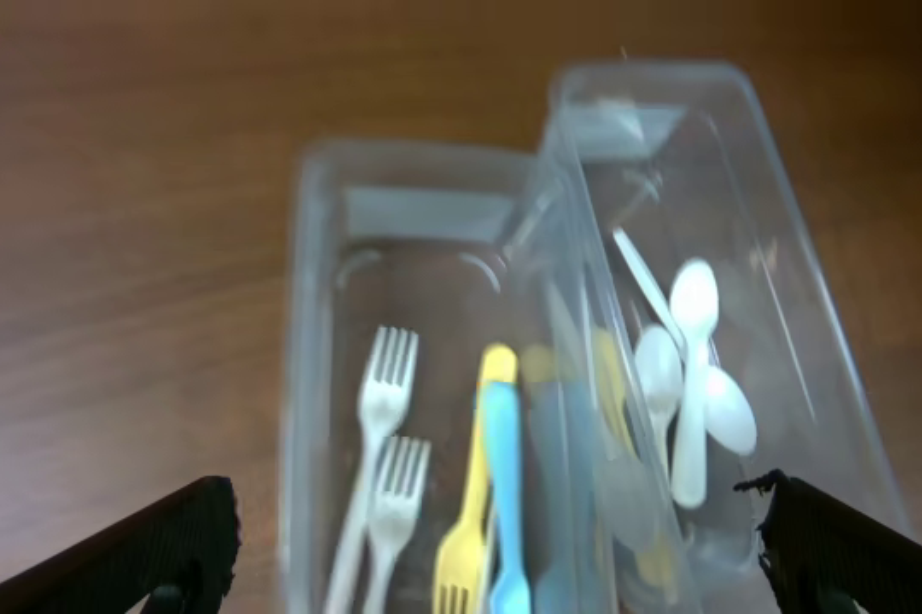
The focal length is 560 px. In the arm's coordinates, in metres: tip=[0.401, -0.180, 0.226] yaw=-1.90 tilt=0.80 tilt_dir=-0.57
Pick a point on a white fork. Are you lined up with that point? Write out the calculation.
White fork: at (403, 469)
Where the gripper would land if it went straight down: (402, 490)
Error right in the image ≈ 0.000 m
Error up in the image ≈ 0.012 m
Image right, in the arm's axes = (cos(yaw), sin(yaw)) = (cos(-1.90), sin(-1.90)) = (-0.323, -0.946)
Image up, in the arm's axes = (-sin(yaw), cos(yaw)) = (0.946, -0.323)
Move = error right × image right + error up × image up = 0.000 × (-0.323, -0.946) + 0.012 × (0.946, -0.323) = (0.011, -0.004) m
Goal = tip + move = (0.401, -0.180) + (0.011, -0.004) = (0.412, -0.184) m
Length of the move = √(0.011² + (-0.004)²) = 0.012 m
Lined up (within 0.02 m)? 0.012 < 0.02, so yes
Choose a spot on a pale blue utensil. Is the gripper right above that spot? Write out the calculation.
Pale blue utensil: at (506, 497)
Where the gripper would land if it went straight down: (402, 490)
Error right in the image ≈ 0.057 m
Error up in the image ≈ -0.003 m
Image right, in the arm's axes = (cos(yaw), sin(yaw)) = (cos(-1.90), sin(-1.90)) = (-0.323, -0.946)
Image up, in the arm's axes = (-sin(yaw), cos(yaw)) = (0.946, -0.323)
Move = error right × image right + error up × image up = 0.057 × (-0.323, -0.946) + (-0.003) × (0.946, -0.323) = (-0.021, -0.053) m
Goal = tip + move = (0.401, -0.180) + (-0.021, -0.053) = (0.380, -0.233) m
Length of the move = √((-0.021)² + (-0.053)²) = 0.057 m
Lined up (within 0.02 m)? 0.057 ≥ 0.02, so no
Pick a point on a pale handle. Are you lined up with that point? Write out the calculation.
Pale handle: at (687, 469)
Where the gripper would land if it went straight down: (402, 490)
Error right in the image ≈ 0.175 m
Error up in the image ≈ 0.014 m
Image right, in the arm's axes = (cos(yaw), sin(yaw)) = (cos(-1.90), sin(-1.90)) = (-0.323, -0.946)
Image up, in the arm's axes = (-sin(yaw), cos(yaw)) = (0.946, -0.323)
Move = error right × image right + error up × image up = 0.175 × (-0.323, -0.946) + 0.014 × (0.946, -0.323) = (-0.043, -0.170) m
Goal = tip + move = (0.401, -0.180) + (-0.043, -0.170) = (0.358, -0.350) m
Length of the move = √((-0.043)² + (-0.170)²) = 0.175 m
Lined up (within 0.02 m)? 0.175 ≥ 0.02, so no
